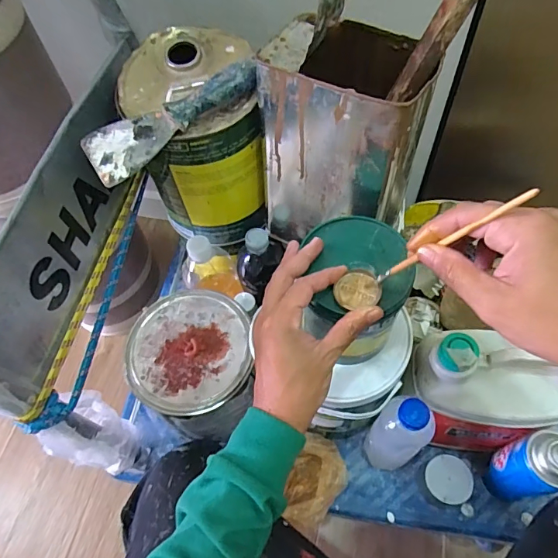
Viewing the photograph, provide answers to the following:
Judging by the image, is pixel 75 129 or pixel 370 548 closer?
pixel 75 129

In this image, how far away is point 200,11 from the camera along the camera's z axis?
604 millimetres

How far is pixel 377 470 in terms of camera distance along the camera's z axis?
2.056 ft

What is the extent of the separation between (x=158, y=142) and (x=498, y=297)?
332 mm

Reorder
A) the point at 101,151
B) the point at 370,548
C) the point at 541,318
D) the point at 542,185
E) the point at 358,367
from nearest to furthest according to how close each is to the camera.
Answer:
1. the point at 541,318
2. the point at 101,151
3. the point at 358,367
4. the point at 370,548
5. the point at 542,185

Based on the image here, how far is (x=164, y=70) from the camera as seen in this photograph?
0.480 m

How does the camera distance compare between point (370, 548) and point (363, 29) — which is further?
point (370, 548)

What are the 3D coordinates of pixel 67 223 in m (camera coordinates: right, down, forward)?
(-0.214, -0.056, 0.442)

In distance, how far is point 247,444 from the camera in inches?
13.51

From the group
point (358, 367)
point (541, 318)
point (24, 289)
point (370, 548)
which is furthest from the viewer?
point (370, 548)

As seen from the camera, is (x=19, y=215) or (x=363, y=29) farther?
(x=363, y=29)

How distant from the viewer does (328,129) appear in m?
0.402

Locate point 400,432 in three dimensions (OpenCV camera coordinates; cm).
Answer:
(13.3, 16.9, 48.0)

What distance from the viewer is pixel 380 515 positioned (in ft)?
1.969

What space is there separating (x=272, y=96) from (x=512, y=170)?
2.244 ft

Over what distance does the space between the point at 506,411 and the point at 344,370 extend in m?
0.179

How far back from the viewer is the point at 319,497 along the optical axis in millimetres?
574

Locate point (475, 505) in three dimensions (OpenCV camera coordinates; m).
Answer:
(0.268, 0.309, 0.596)

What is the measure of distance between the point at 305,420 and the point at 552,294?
0.200 metres

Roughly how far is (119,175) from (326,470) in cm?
47.2

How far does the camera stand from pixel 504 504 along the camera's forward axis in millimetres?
596

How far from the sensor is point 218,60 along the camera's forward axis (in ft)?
1.580

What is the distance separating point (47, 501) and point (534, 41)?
3.954ft
